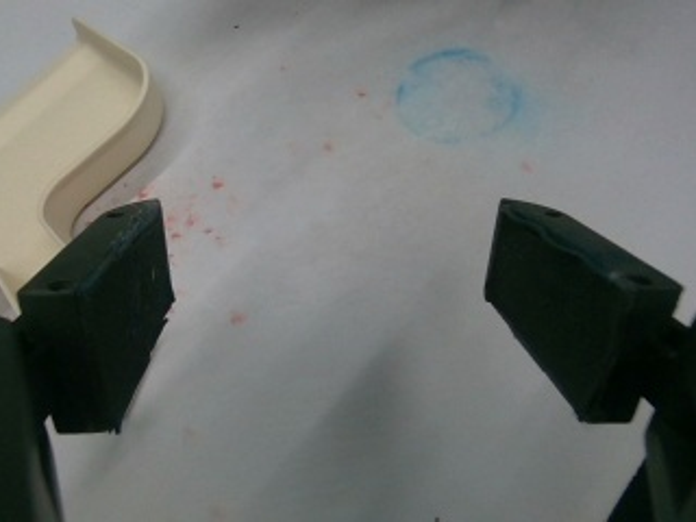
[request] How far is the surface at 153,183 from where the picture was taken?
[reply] 0.188 meters
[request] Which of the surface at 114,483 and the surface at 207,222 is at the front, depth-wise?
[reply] the surface at 114,483
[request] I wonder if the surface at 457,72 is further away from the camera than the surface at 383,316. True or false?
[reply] true
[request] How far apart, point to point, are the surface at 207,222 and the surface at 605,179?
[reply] 0.137 meters
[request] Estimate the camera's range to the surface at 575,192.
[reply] 0.159 meters
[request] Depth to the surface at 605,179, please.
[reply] 0.160 meters
